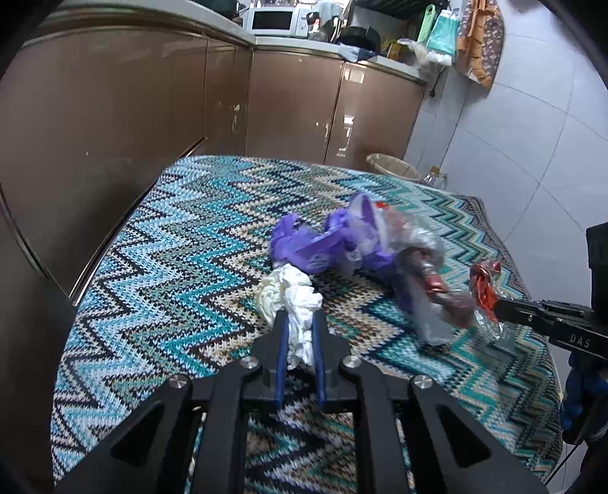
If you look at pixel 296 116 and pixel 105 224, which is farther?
pixel 296 116

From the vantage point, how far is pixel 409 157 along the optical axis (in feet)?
3.727

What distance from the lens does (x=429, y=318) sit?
160mm

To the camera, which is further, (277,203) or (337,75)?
(337,75)

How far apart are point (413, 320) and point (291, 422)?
13.4 cm

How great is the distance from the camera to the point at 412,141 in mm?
1092

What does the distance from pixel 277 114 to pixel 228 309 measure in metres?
1.166

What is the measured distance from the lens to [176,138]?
41.2 centimetres

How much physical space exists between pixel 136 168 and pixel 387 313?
1.374 ft

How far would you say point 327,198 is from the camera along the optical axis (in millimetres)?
305

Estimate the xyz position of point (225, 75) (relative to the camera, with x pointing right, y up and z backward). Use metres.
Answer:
(-0.254, 0.603, -0.576)

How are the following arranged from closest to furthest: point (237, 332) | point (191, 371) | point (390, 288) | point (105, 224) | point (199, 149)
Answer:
point (191, 371) < point (237, 332) < point (390, 288) < point (105, 224) < point (199, 149)

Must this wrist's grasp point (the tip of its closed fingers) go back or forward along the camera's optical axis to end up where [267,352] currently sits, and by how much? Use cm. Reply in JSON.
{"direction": "back", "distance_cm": 4.4}

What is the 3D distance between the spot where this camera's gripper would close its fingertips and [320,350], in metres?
0.044

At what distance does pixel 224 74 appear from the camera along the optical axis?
570 mm

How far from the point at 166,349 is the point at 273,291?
0.320ft

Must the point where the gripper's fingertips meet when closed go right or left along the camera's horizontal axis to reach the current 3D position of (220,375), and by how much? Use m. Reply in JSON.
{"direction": "left", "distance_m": 0.028}

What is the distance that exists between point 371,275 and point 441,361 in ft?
0.354

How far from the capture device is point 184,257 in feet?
0.664

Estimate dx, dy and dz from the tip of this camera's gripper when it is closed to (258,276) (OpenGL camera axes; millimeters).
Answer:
(-37, 17, -71)

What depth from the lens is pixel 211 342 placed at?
152 millimetres

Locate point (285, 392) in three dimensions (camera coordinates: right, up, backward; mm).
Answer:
(-10, -91, -137)

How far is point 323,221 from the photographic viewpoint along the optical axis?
27.0 centimetres

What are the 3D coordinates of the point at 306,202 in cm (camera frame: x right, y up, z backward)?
(0.6, 6.7, -28.9)

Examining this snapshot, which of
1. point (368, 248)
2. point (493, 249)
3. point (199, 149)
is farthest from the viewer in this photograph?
point (199, 149)

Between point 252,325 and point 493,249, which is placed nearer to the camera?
point 252,325

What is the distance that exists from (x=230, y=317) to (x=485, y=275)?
22.7cm
